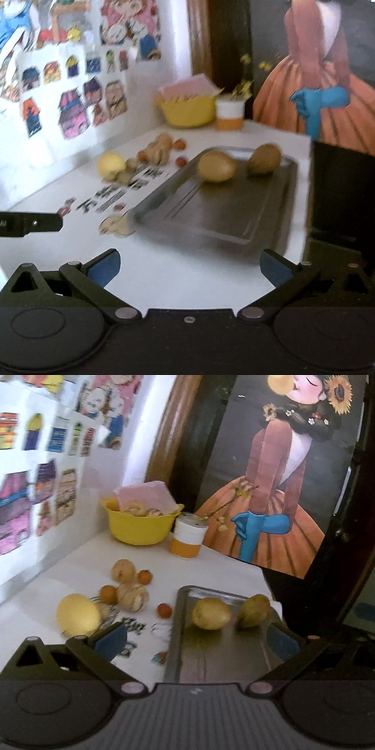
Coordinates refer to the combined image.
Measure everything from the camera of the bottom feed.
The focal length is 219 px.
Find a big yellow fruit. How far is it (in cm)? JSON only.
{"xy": [79, 615], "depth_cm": 22.7}
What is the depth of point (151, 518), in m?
0.476
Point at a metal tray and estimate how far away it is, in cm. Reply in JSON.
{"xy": [212, 664], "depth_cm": 28.0}
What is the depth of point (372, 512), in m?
0.688
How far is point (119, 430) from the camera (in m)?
0.440
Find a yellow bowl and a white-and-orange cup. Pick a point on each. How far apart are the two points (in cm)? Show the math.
Yellow bowl: pixel (139, 528), depth ~ 49.0 cm
White-and-orange cup: pixel (187, 539), depth ~ 53.5 cm
Offset in the image plane ~ 11.4 cm
Depth offset = 53.5 - 49.0 = 4.5 cm
Distance = sqrt(offset in the image plane**2 + depth offset**2) = sqrt(11.4**2 + 4.5**2) = 12.3 cm
